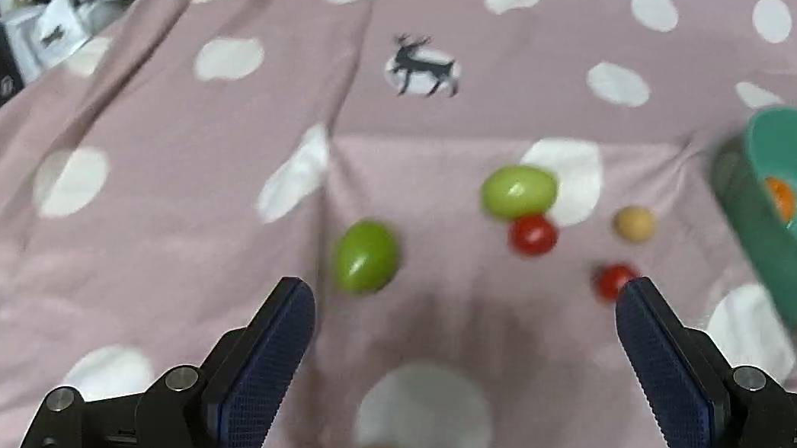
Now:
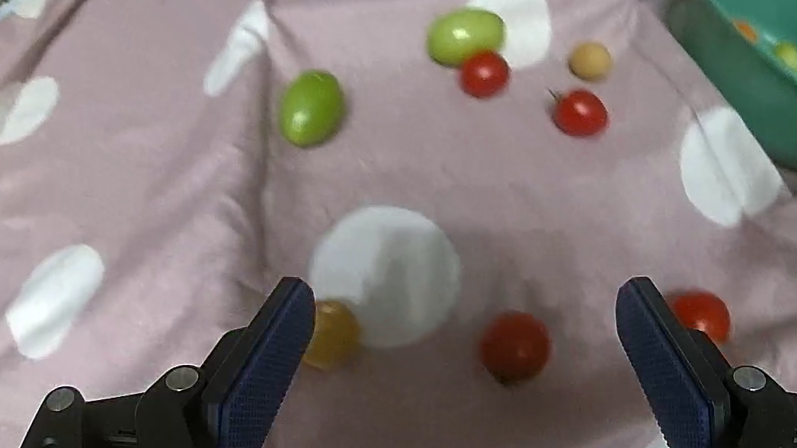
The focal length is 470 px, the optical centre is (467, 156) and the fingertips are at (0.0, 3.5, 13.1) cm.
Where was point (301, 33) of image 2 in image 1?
[360, 169]
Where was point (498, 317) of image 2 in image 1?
out of view
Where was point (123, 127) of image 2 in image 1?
[173, 231]
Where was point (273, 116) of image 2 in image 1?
[329, 257]
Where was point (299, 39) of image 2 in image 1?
[358, 174]
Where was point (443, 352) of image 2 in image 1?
out of view
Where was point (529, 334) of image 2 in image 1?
out of view
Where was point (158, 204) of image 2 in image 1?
[207, 327]
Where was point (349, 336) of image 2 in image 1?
out of view
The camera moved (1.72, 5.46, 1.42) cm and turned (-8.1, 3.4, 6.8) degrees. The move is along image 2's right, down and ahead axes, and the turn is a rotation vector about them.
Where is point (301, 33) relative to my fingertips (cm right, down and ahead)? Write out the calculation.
Same point in image 1: (360, 169)
Lens distortion: too large to triangulate
Estimated depth ≈ 28.4 cm
Right of the camera ≈ -10.8 cm
Down from the camera ≈ -7.9 cm
Offset = (right, down, depth) − fingertips = (-10.8, -7.9, 28.4) − (0.0, 3.5, 13.1) = (-10.8, -11.4, 15.3) cm
Between the fingers? no
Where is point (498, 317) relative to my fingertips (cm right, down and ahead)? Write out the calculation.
Same point in image 1: out of view, so can't triangulate
Estimated depth ≈ 18.1 cm
Right of the camera ≈ 1.2 cm
Down from the camera ≈ 6.5 cm
Offset = (right, down, depth) − fingertips = (1.2, 6.5, 18.1) − (0.0, 3.5, 13.1) = (1.2, 3.0, 5.0) cm
Between the fingers? no
